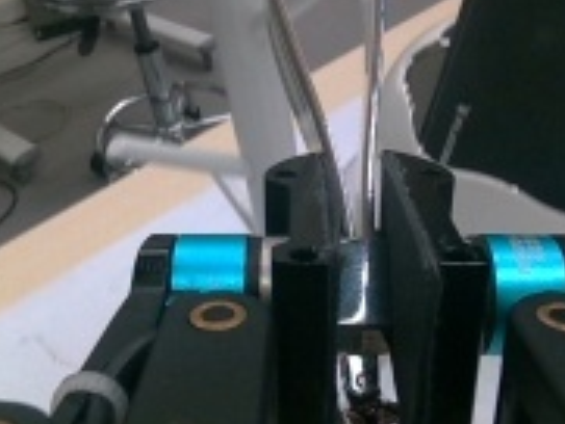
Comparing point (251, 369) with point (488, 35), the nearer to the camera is point (251, 369).
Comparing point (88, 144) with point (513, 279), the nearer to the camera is point (513, 279).
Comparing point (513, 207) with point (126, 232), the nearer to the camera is point (513, 207).
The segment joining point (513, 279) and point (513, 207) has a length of 21 centimeters.
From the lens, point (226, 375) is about 7 centimeters away.
